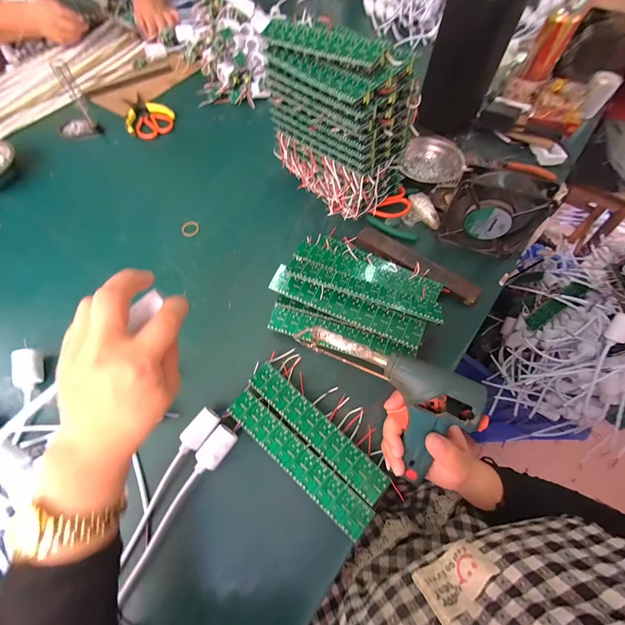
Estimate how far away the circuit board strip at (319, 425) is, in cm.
33.8
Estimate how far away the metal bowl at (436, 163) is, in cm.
53.6
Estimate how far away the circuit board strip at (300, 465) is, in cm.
32.7
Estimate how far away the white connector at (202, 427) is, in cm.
33.7
